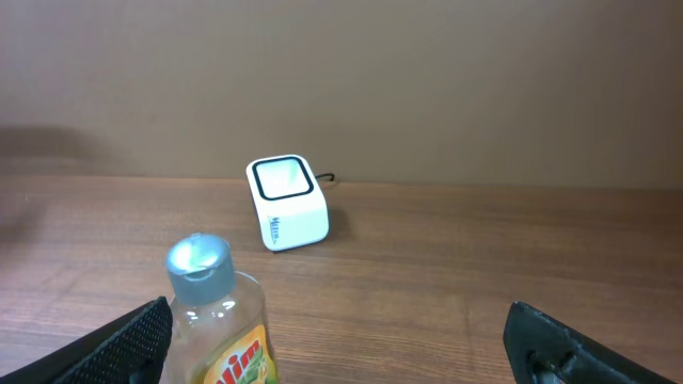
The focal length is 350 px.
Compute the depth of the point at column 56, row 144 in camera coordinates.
It's roughly 71 cm from the lens.
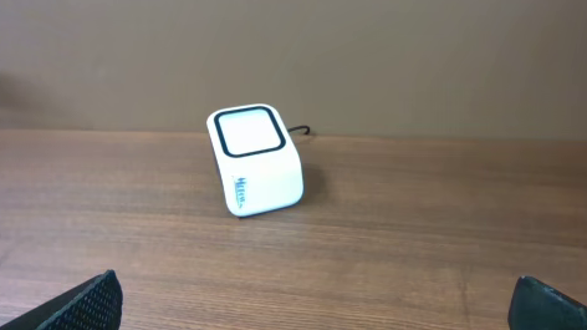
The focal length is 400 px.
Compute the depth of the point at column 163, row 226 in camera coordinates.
It's roughly 46 cm from the lens.
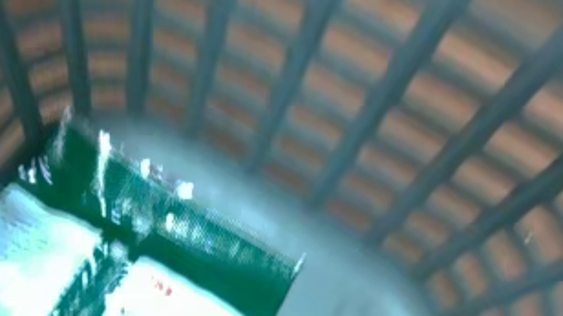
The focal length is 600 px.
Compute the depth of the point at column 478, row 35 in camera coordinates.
It's roughly 18 cm from the lens.
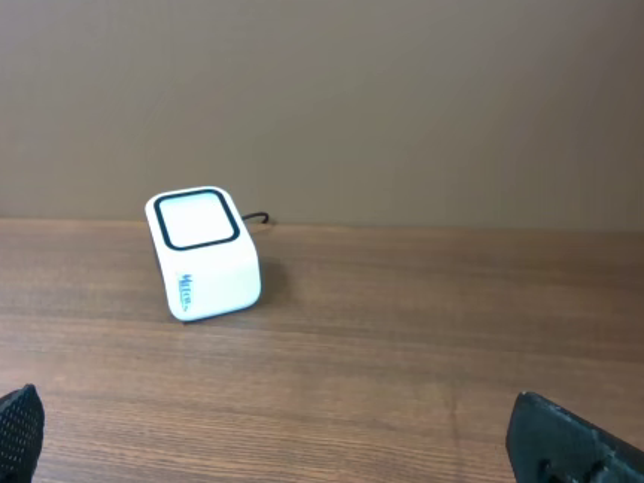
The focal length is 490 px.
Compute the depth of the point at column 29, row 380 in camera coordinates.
It's roughly 37 cm from the lens.
